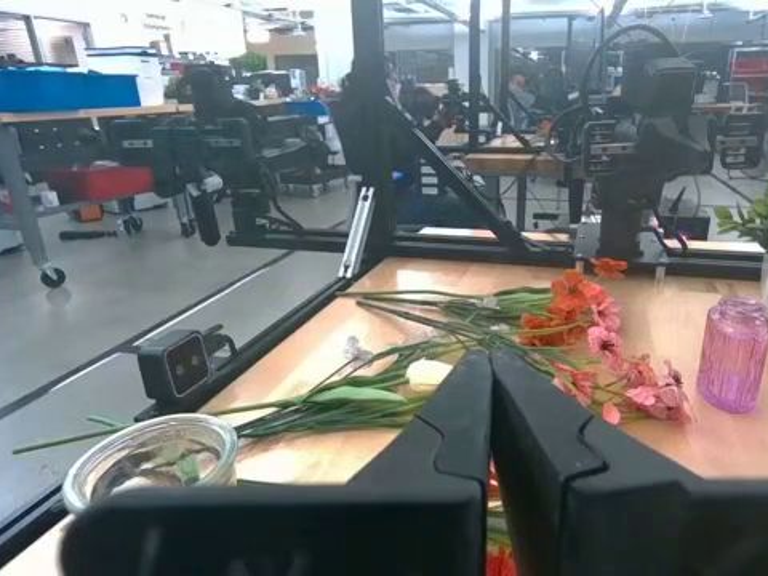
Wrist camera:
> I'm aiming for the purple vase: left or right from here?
right
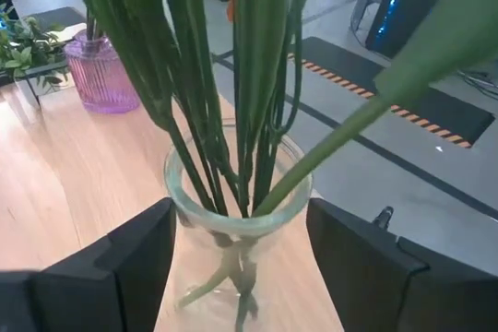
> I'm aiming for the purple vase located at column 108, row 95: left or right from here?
left
